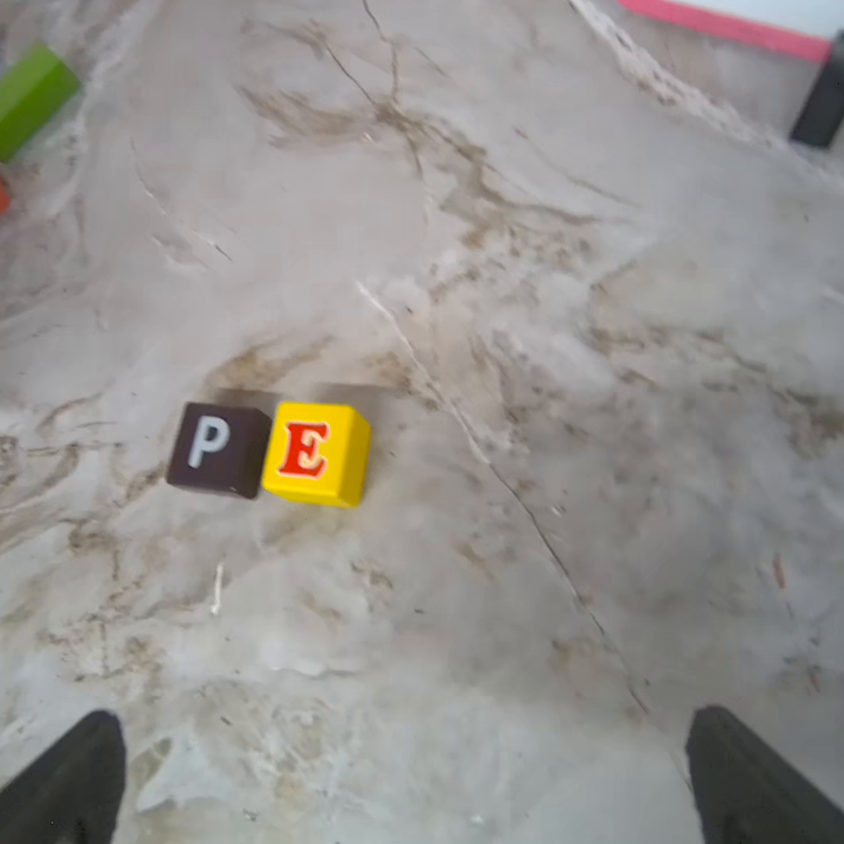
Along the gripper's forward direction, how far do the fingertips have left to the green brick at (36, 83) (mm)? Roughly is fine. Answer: 280 mm forward.
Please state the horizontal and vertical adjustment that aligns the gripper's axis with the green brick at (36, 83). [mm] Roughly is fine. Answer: Roughly 198 mm to the left and 95 mm up.
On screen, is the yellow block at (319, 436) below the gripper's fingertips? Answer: No.
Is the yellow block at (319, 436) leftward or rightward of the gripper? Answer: From what I can see, left.
